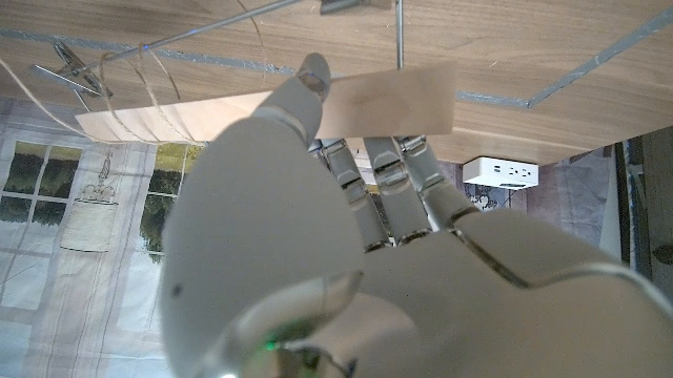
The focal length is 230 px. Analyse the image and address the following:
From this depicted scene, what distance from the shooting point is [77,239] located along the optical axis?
56.2 centimetres

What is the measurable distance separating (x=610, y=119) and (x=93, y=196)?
104.2 centimetres

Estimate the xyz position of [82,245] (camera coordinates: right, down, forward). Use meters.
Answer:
(-0.596, 0.110, 0.560)

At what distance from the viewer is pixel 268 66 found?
0.349m

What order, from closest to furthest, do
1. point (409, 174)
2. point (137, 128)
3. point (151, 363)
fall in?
point (409, 174) < point (137, 128) < point (151, 363)

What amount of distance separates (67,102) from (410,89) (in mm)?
846

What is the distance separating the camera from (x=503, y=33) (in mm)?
246

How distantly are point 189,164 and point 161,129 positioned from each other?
0.414 metres

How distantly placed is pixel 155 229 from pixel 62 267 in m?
0.223

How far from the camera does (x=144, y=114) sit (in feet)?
0.731

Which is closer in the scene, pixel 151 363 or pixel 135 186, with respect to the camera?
pixel 151 363

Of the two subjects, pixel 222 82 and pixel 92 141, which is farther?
pixel 92 141

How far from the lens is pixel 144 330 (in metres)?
0.531

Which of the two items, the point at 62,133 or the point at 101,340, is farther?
the point at 62,133

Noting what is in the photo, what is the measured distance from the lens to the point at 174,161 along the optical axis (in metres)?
0.594

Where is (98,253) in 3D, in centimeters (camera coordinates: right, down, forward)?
(-55.6, 12.8, 55.8)

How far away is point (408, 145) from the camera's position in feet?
0.434

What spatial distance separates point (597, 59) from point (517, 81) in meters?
0.069

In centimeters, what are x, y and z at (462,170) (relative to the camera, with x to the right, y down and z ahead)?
(34.6, -6.0, 61.9)

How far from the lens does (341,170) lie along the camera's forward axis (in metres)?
0.139

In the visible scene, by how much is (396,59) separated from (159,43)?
0.318 metres

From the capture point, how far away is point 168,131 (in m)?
0.225

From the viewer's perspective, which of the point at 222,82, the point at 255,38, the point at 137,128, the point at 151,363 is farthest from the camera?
the point at 151,363
